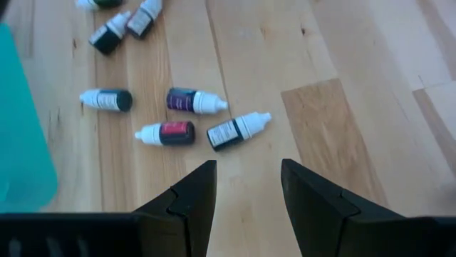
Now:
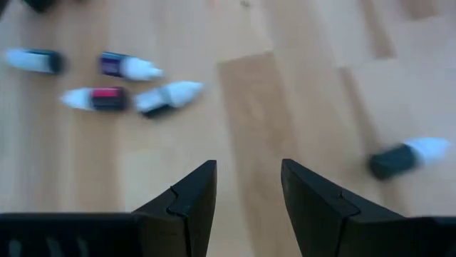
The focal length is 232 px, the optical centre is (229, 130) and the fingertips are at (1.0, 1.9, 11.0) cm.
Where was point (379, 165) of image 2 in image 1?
out of view
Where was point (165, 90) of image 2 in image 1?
[233, 122]
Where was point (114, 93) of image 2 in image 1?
[182, 127]
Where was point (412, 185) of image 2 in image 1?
out of view
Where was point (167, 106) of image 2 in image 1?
[236, 138]
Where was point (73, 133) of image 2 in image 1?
[144, 168]
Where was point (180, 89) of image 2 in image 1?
[248, 120]
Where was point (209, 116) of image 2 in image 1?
[278, 147]
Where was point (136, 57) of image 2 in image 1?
[202, 91]
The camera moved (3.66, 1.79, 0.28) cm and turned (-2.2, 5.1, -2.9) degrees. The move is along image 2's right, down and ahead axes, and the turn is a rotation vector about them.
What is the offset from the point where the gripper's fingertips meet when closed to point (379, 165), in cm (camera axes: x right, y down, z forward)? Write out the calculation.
In image 1: out of view, so can't triangulate
Depth by eye ≈ 14.4 cm
Right of the camera = (x − centre x) × depth ÷ focal length = (379 − 229) × 14.4 ÷ 232 = 9.3 cm
Down from the camera = (y − centre y) × depth ÷ focal length = (165 − 130) × 14.4 ÷ 232 = 2.2 cm
From the fingertips = (right, down, depth) − fingertips = (9.3, 2.2, 14.4) − (1.0, 1.9, 11.0) = (8.3, 0.3, 3.4) cm
If I closed now, would that point be between the fingertips? no
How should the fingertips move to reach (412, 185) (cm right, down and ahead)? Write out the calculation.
In image 1: out of view, so can't triangulate
Depth by eye ≈ 15.3 cm
Right of the camera ≈ 12.3 cm
Down from the camera ≈ 3.7 cm
From the fingertips = (right, down, depth) − fingertips = (12.3, 3.7, 15.3) − (1.0, 1.9, 11.0) = (11.3, 1.8, 4.3) cm
If I closed now, would that point be between the fingertips? no
